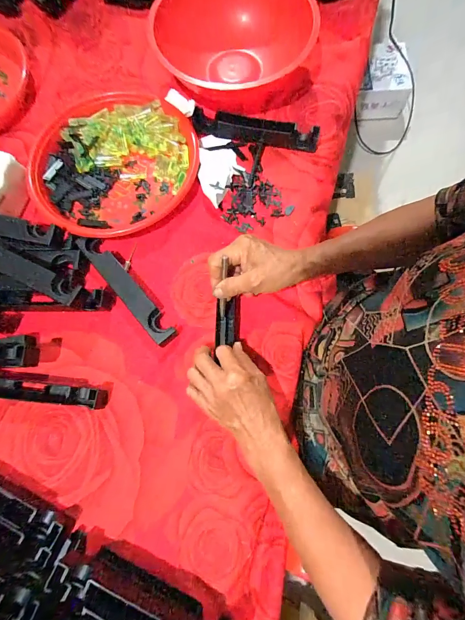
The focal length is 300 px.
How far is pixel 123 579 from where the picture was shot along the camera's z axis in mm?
313

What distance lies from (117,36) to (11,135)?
0.26 m

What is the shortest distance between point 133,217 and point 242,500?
1.326ft

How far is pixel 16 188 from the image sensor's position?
43.7 centimetres

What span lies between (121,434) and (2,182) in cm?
38.9

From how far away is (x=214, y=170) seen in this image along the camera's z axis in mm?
453

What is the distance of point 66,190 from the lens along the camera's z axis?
46.2 cm

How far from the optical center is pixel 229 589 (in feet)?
1.08

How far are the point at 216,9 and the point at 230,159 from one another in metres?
0.24

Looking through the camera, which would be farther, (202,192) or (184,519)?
(202,192)

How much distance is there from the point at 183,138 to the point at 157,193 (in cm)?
9.5

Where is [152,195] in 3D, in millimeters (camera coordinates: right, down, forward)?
(-121, -174, 461)

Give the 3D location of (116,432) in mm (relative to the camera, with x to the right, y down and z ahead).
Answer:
(-144, 152, 379)

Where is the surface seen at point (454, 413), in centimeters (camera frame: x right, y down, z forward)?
(13.5, 6.3, 18.4)

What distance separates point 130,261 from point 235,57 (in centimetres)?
41.6

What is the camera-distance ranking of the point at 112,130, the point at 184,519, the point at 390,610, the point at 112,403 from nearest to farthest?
1. the point at 390,610
2. the point at 184,519
3. the point at 112,403
4. the point at 112,130

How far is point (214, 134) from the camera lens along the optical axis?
0.48 metres

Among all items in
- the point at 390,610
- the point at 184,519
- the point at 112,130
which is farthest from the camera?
the point at 112,130

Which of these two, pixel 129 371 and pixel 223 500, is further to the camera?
pixel 129 371

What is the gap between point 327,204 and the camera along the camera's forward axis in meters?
0.47

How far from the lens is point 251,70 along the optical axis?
1.761ft

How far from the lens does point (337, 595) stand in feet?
0.89
